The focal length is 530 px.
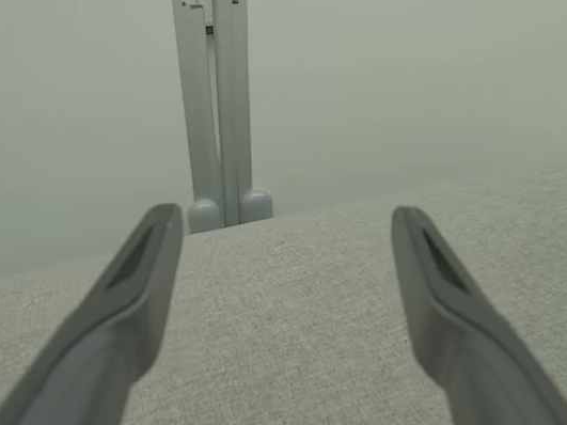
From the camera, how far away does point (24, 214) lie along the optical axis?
22.06 inches

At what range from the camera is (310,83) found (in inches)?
24.20

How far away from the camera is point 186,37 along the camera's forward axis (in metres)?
0.539

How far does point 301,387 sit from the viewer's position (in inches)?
8.48

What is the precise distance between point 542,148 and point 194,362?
741 mm

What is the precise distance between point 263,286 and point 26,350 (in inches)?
4.64

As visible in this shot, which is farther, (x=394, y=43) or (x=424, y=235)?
(x=394, y=43)

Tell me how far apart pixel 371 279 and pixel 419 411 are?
88 mm

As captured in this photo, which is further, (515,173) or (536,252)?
(515,173)

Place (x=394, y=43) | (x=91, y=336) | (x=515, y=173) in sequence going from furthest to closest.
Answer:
(x=394, y=43) > (x=515, y=173) > (x=91, y=336)

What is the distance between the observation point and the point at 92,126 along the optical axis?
54.4 centimetres

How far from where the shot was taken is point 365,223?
341 millimetres

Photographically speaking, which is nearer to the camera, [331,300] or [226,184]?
[331,300]

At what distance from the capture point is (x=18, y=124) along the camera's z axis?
20.33 inches

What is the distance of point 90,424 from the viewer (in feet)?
0.218

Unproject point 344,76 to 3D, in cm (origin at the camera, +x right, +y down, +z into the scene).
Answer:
(7.4, -16.5, 62.6)

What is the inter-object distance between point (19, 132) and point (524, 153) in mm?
693

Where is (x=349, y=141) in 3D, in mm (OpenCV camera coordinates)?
(86, -92, 672)

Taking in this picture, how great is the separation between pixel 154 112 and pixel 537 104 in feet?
1.801

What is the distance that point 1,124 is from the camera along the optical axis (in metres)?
0.510

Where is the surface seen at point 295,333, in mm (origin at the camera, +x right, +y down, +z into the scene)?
(6, 56, 244)

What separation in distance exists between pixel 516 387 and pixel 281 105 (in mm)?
568

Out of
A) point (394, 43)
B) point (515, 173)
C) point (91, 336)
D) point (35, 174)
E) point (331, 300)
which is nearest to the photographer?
point (91, 336)
